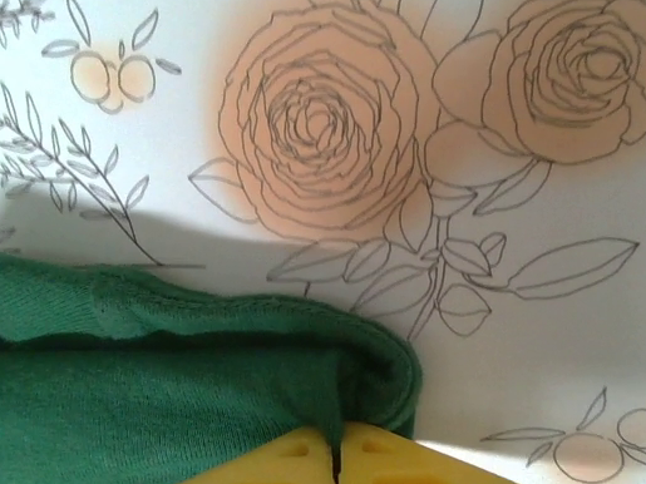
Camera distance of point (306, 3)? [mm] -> 83 millimeters.
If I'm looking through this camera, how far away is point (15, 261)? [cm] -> 10.7 centimeters.
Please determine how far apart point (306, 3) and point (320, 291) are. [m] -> 0.051 meters.
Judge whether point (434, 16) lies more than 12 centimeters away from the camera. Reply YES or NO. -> NO.
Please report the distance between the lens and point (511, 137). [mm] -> 79 millimeters.
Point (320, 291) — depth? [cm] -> 9.4 centimeters.
